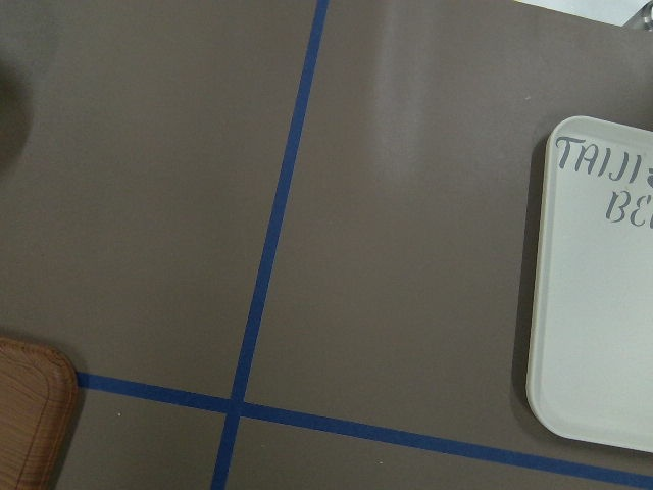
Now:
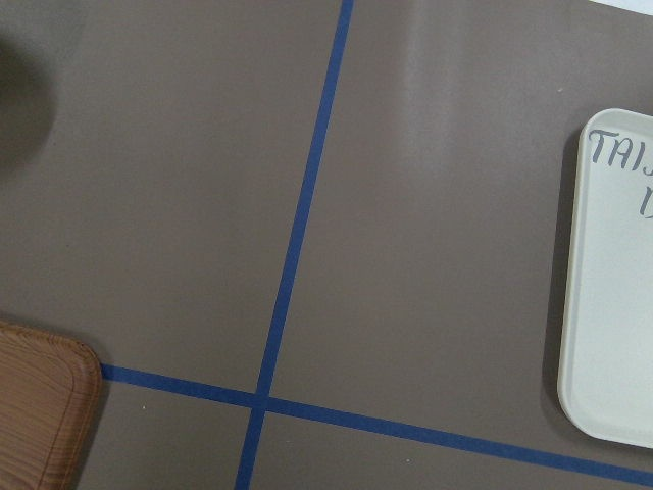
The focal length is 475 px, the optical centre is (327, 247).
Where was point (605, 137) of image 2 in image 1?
[572, 143]
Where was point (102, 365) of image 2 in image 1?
[77, 374]
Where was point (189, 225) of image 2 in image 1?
[164, 233]
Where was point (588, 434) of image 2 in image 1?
[556, 434]
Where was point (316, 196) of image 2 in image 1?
[290, 204]
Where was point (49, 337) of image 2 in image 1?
[24, 346]
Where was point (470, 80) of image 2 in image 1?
[441, 89]
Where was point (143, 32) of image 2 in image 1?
[118, 43]
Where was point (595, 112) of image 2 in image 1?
[562, 120]
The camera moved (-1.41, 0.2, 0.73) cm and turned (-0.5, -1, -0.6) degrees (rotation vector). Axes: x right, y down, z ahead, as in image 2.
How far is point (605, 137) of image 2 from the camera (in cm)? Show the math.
In image 1: (572, 143)
Lens distortion: small
With the camera's turn undone = (572, 143) rotated by (0.5, 1, 0.6) degrees = (584, 140)
Shift in x = 584 − 605 = -21 px
Pixels from centre = 584 − 327 = 257 px
Depth = (focal length × move right − pixels from centre × move ahead) / shift = (475 × (-1.41) − 257 × 0.73) / (-21) = (-669.75 − 187.61) / (-21) = -857.36 / (-21) = 40.8 cm
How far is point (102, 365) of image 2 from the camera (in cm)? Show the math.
In image 1: (77, 374)
Lens distortion: small
With the camera's turn undone = (77, 374) rotated by (0.5, 1, 0.6) degrees = (87, 366)
Shift in x = 87 − 102 = -15 px
Pixels from centre = 87 − 327 = -240 px
Depth = (focal length × move right − pixels from centre × move ahead) / shift = (475 × (-1.41) − (-240) × 0.73) / (-15) = (-669.75 − (-175.2)) / (-15) = -494.55 / (-15) = 33.0 cm
